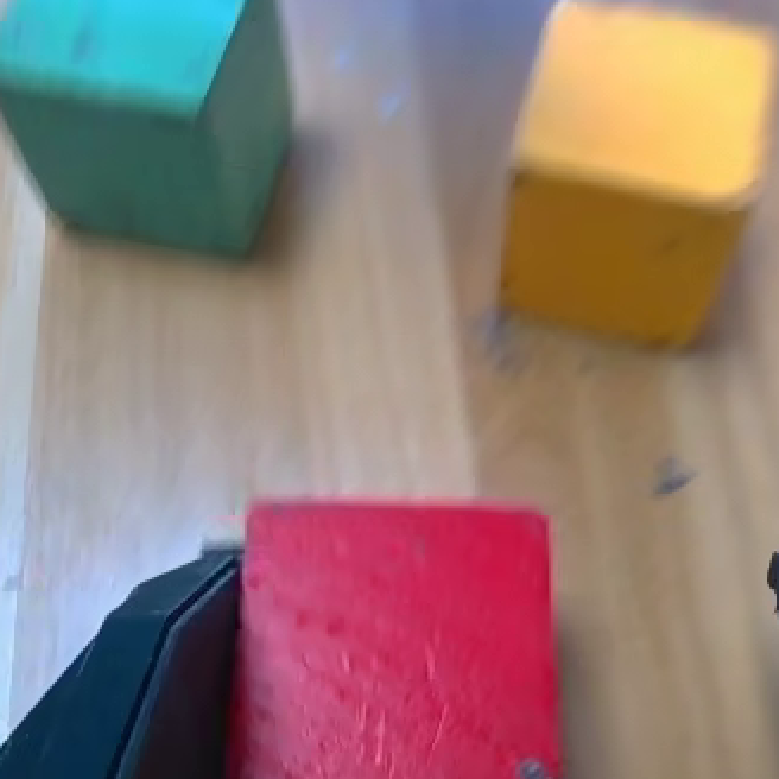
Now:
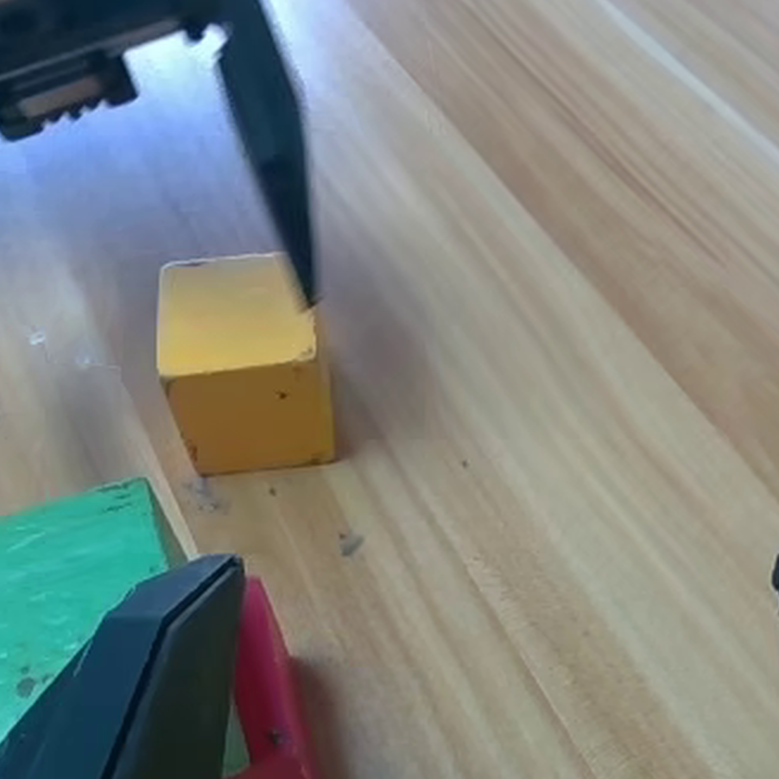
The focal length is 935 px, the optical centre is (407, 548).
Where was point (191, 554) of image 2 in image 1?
[455, 418]
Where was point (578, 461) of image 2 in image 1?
out of view
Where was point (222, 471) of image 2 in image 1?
[529, 317]
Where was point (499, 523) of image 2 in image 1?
out of view
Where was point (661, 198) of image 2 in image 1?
out of view
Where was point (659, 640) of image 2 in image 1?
out of view
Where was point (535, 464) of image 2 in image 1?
out of view
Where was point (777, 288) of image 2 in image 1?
out of view
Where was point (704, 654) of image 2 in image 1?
out of view
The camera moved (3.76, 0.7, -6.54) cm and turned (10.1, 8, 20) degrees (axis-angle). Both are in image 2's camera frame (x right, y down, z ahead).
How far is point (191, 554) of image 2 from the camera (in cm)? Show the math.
Match in image 1: (455, 418)
Lens distortion: small
With the camera's turn undone = (455, 418) rotated by (-10.1, -8, -20) degrees = (308, 594)
Shift in x = 308 - 191 = 117 px
Pixels from centre = 308 - 407 = -99 px
Depth = (focal length * move right - pixels from centre * move ahead) / shift = (935 * 3.76 - (-99) * (-6.54)) / 117 = (3515.6 - 647.46) / 117 = 2868.14 / 117 = 24.5 cm
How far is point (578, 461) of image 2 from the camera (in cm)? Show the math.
Match in image 1: out of view, so can't triangulate
Estimated depth: about 25.4 cm
